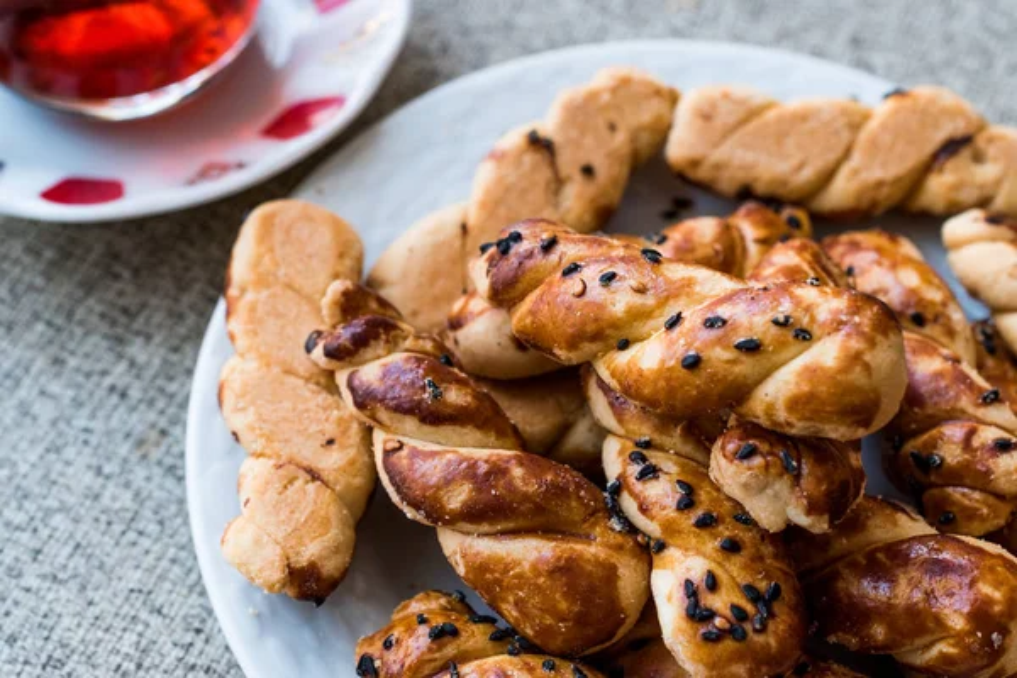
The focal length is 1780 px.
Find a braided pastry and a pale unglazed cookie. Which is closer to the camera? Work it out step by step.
Braided pastry: at (700, 333), depth ≈ 29.9 cm
Pale unglazed cookie: at (290, 404), depth ≈ 33.9 cm
Compare the depths: 29.9 < 33.9
Answer: braided pastry
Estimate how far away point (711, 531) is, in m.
0.303
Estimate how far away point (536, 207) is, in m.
0.366
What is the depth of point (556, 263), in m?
0.321
